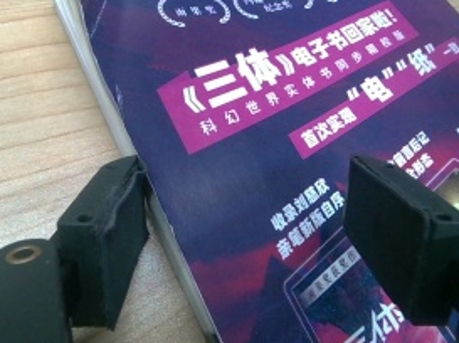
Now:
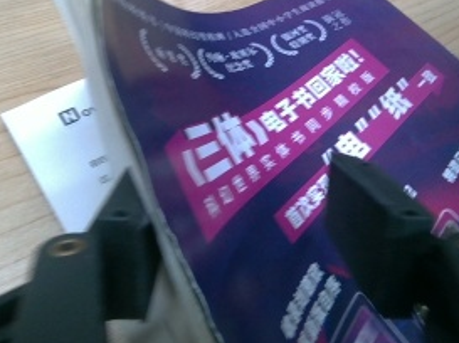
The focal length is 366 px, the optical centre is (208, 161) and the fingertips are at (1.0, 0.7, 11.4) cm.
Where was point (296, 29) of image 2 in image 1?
out of view
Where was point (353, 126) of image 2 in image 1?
[380, 73]
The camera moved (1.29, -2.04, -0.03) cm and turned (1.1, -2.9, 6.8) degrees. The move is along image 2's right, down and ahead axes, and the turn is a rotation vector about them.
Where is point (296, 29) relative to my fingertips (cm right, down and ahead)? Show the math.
In image 1: out of view, so can't triangulate
Depth by eye ≈ 16.2 cm
Right of the camera = (x − centre x) × depth ÷ focal length = (296 − 208) × 16.2 ÷ 366 = 3.9 cm
Down from the camera = (y − centre y) × depth ÷ focal length = (29 − 161) × 16.2 ÷ 366 = -5.8 cm
From the fingertips = (right, down, depth) − fingertips = (3.9, -5.8, 16.2) − (1.0, 0.7, 11.4) = (2.9, -6.5, 4.8) cm
Between the fingers? no
